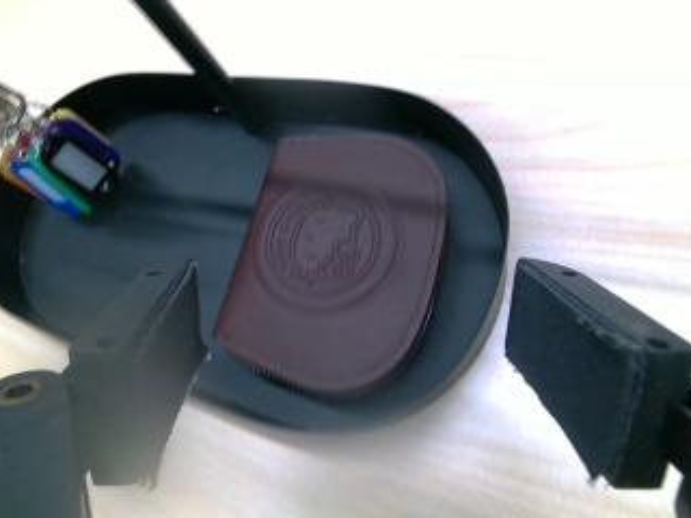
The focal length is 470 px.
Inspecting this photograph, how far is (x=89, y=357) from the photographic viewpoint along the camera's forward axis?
0.06 m

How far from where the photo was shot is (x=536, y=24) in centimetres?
23.5

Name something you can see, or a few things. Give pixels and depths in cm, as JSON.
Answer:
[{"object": "tags", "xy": [59, 162], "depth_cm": 23.5}, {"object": "embossed round seal", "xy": [337, 268], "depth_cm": 18.6}]

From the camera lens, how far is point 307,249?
192mm

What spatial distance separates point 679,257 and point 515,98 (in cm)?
9.7

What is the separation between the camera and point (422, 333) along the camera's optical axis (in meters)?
0.18

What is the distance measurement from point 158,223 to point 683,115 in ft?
0.82

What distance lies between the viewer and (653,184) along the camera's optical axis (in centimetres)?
19.3

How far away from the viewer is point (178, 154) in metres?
0.27

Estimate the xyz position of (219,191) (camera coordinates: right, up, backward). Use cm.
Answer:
(-6.9, 3.7, -25.2)

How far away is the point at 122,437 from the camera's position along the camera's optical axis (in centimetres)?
6.8

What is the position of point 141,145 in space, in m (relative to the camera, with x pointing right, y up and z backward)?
(-0.127, 0.071, -0.284)

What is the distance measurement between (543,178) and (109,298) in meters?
0.23

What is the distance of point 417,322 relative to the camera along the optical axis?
0.17 m

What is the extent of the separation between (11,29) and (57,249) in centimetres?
25.6

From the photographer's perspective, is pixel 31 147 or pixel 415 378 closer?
pixel 415 378

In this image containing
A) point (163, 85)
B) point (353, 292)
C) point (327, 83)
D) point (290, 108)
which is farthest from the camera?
point (163, 85)

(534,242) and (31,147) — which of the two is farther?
(31,147)
